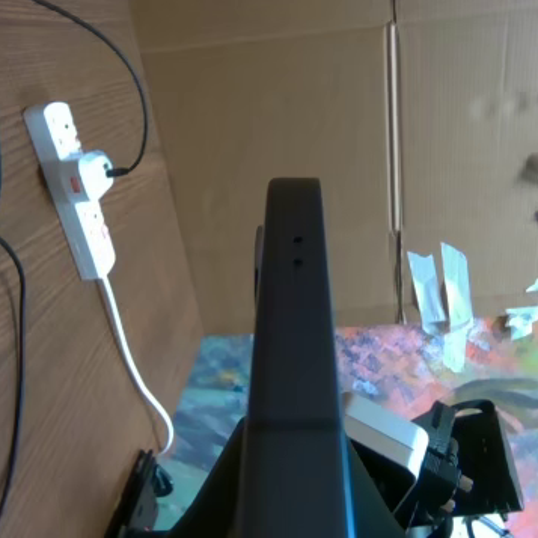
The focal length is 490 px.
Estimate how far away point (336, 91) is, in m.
0.89
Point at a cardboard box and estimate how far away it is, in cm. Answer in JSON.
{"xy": [368, 92], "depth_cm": 89.3}
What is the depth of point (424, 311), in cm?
108.5
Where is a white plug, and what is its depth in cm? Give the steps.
Position in the image: (74, 169)
Edge pixels: (53, 102), (112, 265)
Span in pixels = √((112 - 53)² + (265 - 102)²) = 173 px
Actual span ≈ 20.2 cm
Depth = focal length × actual span / span in pixels = 490 × 20.2 / 173 = 57.2 cm
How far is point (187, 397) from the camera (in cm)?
119.5
